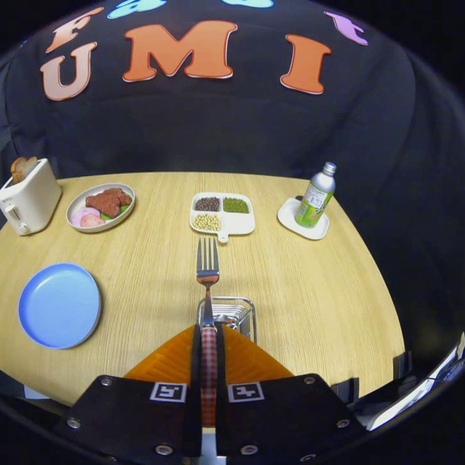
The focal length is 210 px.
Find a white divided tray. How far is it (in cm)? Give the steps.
Position in the image: (237, 223)
Endpoints: (189, 217), (254, 217)
Size in pixels = 254 - 189 = 65 px
Physical size ≈ 15.7 cm
Distance from the camera = focal length · physical size / size in pixels = 210 · 15.7 / 65 = 50.7 cm
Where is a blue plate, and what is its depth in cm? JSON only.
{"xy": [59, 302], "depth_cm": 32.4}
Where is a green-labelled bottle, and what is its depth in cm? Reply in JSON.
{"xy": [321, 186], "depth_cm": 39.3}
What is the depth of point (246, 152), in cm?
66.4
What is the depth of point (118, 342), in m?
0.294
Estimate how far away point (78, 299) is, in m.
0.336
